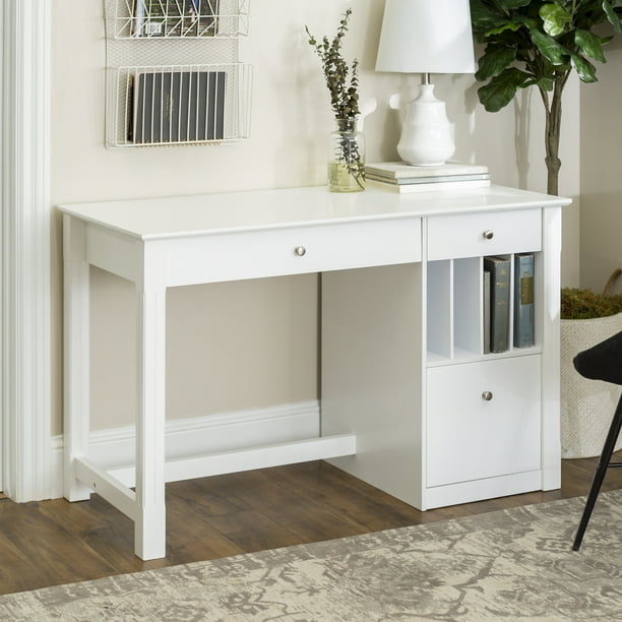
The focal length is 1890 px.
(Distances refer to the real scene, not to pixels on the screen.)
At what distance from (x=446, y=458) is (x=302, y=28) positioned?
1279mm

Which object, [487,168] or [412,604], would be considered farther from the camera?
[487,168]

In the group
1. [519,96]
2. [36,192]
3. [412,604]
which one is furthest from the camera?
[519,96]

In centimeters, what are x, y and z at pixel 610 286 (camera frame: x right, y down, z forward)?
(96, -8, 607)

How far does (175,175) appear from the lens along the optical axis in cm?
515

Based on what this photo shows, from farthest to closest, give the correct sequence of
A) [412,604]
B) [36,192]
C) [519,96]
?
[519,96] → [36,192] → [412,604]

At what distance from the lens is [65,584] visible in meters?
4.15

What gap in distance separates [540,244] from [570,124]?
48.0 inches

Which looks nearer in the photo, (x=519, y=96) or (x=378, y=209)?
(x=378, y=209)

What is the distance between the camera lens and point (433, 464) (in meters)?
4.91

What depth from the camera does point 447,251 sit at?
478cm

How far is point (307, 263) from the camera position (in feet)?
14.8

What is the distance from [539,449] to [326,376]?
0.73m

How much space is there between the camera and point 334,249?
179 inches

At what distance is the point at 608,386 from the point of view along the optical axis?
5509 millimetres

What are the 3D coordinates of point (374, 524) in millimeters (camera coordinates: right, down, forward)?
(161, 541, 4779)

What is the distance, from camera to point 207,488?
5213mm

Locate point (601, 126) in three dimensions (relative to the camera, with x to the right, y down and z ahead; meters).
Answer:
(0.93, -0.59, 6.03)

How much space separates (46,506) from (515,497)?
49.4 inches

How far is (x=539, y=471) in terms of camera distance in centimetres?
517

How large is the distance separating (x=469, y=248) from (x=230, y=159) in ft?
2.62

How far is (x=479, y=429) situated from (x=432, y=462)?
0.17 metres

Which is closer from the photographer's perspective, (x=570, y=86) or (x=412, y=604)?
(x=412, y=604)
